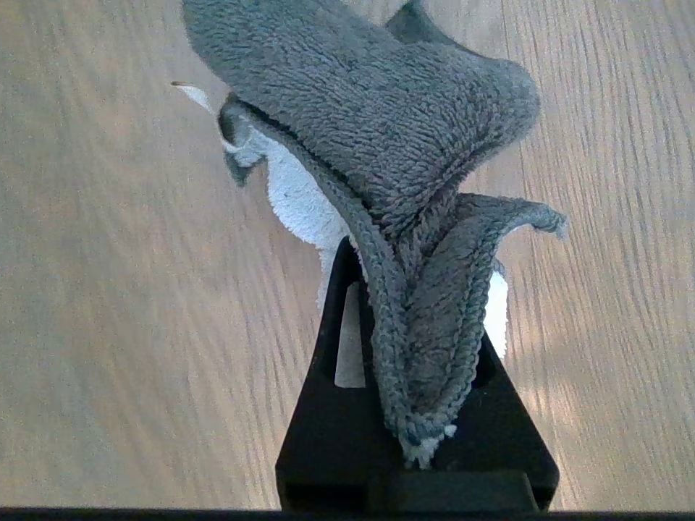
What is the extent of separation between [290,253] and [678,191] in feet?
0.70

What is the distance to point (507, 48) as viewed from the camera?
228mm

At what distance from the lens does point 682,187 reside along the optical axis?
25.4 cm

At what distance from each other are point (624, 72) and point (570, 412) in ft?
0.63

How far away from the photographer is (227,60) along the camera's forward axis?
0.386 ft

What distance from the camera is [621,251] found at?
260mm

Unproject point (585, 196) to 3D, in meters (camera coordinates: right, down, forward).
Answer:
(0.128, -0.034, 0.251)

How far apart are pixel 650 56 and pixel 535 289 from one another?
0.13 m

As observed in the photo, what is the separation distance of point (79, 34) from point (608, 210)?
274 mm

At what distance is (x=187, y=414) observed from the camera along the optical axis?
263 millimetres

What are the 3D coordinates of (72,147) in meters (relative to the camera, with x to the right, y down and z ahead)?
(-0.129, -0.053, 0.221)

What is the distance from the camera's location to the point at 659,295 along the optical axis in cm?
26.8

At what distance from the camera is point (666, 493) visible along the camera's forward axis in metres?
0.30

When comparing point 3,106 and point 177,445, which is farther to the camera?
point 177,445

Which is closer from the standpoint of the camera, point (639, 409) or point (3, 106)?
point (3, 106)

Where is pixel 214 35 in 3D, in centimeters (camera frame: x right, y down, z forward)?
(-3.3, -5.6, 11.8)

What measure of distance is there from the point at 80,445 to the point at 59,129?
170 millimetres

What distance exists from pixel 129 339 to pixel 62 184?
84 millimetres

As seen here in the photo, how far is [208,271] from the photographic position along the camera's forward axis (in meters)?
0.24

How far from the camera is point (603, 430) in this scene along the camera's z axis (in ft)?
0.94
